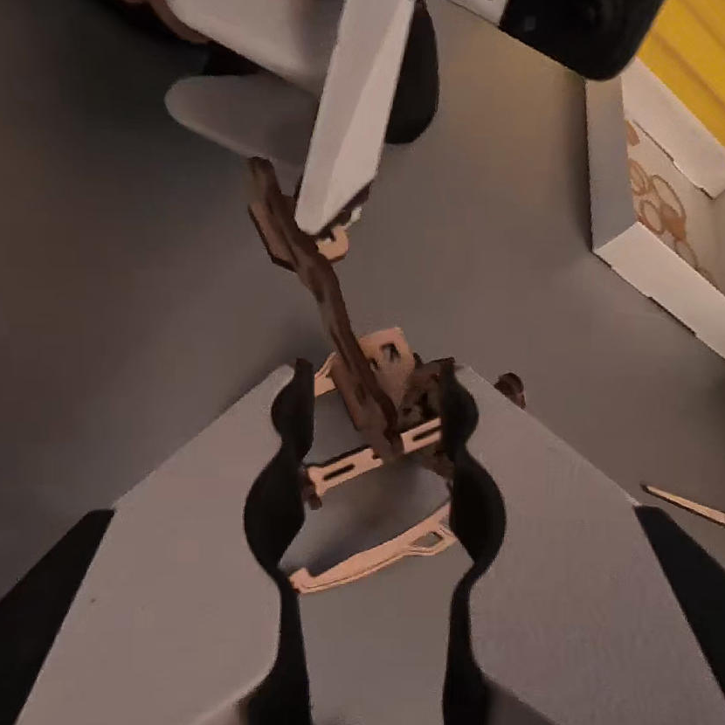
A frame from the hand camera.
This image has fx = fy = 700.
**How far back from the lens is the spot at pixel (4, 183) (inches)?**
9

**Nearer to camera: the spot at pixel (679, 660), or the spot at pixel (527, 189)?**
spot at pixel (679, 660)

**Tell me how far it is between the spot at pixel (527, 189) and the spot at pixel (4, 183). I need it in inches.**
11

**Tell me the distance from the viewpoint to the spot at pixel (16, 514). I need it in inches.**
7

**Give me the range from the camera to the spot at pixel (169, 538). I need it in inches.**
3

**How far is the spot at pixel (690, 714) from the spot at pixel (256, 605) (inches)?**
2

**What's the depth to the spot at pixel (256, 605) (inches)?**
3

